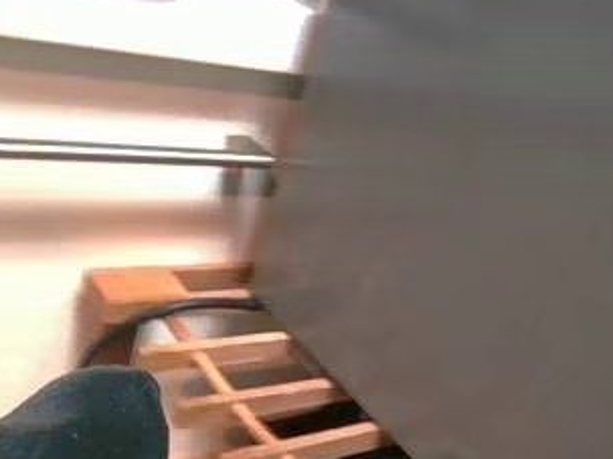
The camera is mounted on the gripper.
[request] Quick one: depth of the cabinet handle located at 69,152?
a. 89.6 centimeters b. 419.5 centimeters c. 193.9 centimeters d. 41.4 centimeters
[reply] d. 41.4 centimeters
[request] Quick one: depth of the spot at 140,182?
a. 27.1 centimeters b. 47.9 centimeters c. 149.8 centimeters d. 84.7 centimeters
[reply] b. 47.9 centimeters
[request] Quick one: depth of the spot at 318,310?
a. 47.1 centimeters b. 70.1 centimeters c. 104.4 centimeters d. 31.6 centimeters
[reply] a. 47.1 centimeters
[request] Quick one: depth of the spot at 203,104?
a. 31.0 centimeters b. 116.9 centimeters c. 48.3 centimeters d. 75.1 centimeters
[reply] c. 48.3 centimeters
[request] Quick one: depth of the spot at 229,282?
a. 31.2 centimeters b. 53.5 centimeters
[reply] b. 53.5 centimeters
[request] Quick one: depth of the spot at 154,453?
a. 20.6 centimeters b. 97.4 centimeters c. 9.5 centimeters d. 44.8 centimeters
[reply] c. 9.5 centimeters
